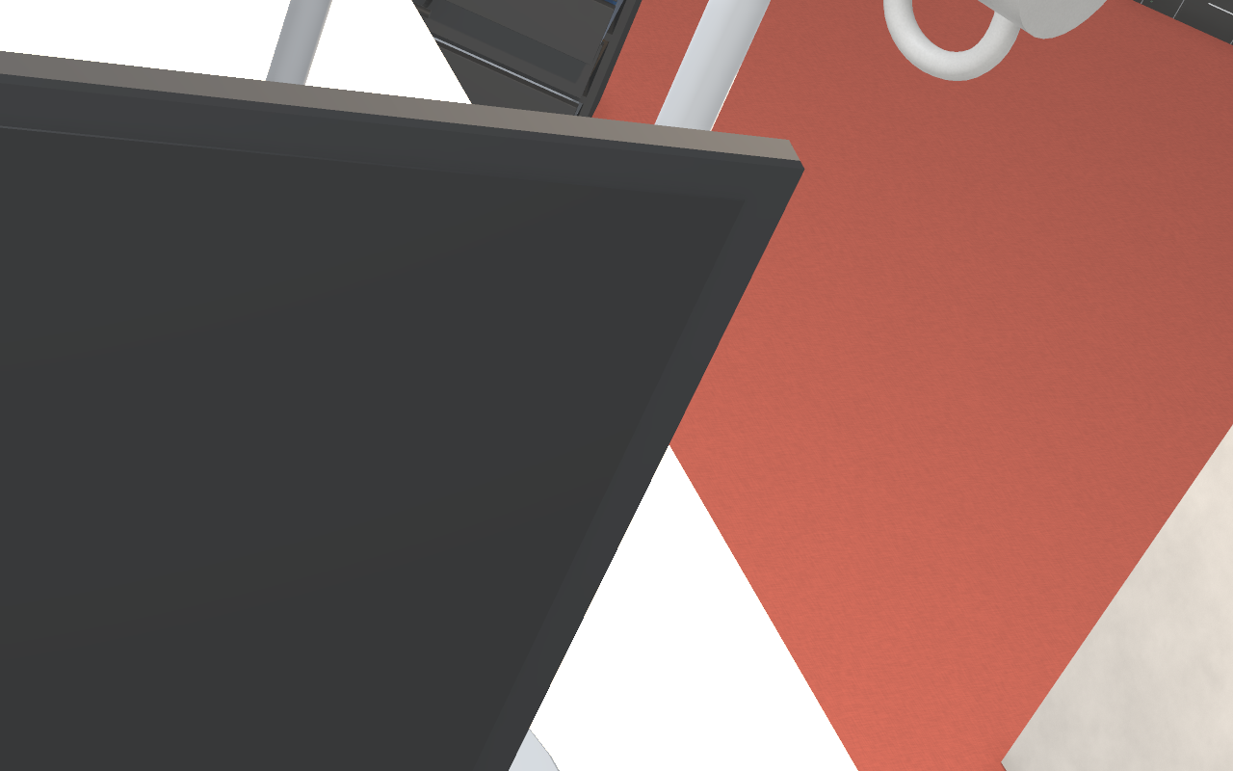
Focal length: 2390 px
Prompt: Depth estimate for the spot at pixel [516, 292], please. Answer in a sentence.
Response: The depth is 16.7in.

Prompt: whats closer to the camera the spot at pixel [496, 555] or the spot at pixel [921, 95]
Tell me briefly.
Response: Looks like the spot at pixel [496, 555].

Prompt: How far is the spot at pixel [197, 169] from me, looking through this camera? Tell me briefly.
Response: Somewhere near 15.1in.

